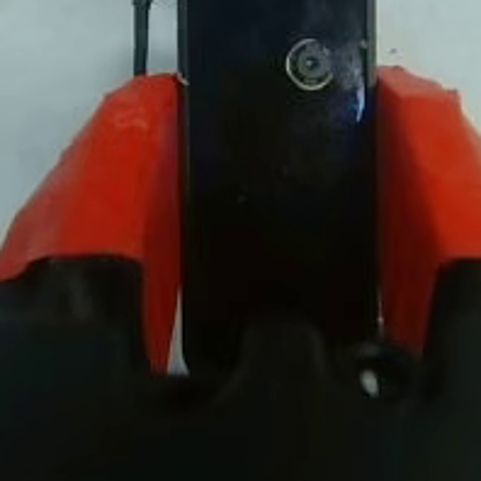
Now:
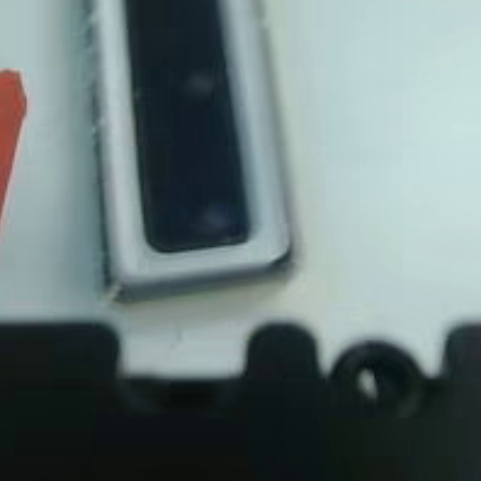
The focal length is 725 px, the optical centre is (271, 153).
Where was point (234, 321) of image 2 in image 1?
out of view
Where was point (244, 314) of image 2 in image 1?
out of view
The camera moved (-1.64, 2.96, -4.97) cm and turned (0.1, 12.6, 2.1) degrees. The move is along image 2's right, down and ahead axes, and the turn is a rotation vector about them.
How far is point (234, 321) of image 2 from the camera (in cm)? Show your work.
Match in image 1: out of view, so can't triangulate
Depth ≈ 20.0 cm
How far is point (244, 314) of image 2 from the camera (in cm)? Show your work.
Match in image 1: out of view, so can't triangulate
Depth ≈ 20.1 cm
